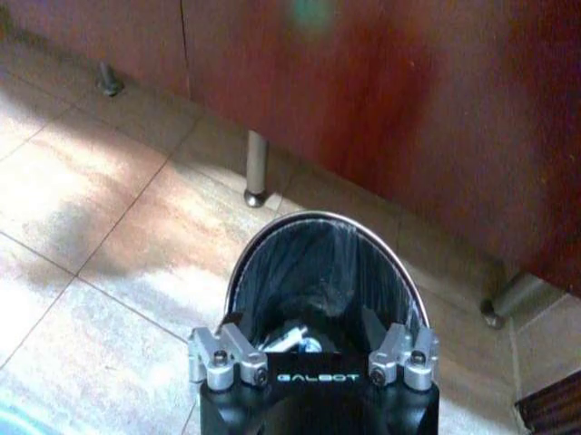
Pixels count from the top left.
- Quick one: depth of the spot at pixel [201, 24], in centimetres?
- Roughly 52.2 cm from the viewpoint.
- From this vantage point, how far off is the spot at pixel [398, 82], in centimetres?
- 45.5 cm or so.
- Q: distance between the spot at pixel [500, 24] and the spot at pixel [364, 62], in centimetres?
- Just about 17.5 cm.
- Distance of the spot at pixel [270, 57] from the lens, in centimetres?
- That's 50.9 cm.
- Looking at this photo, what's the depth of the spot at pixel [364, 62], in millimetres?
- Maybe 458 mm.
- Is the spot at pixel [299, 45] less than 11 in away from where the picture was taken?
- no
